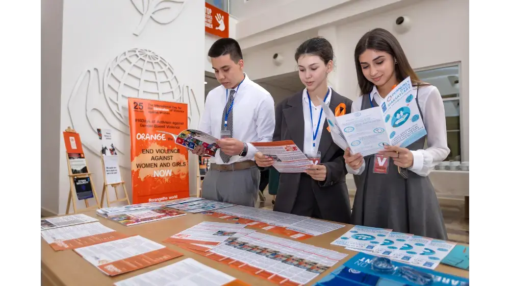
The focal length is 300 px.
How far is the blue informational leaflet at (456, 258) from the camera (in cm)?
91.1
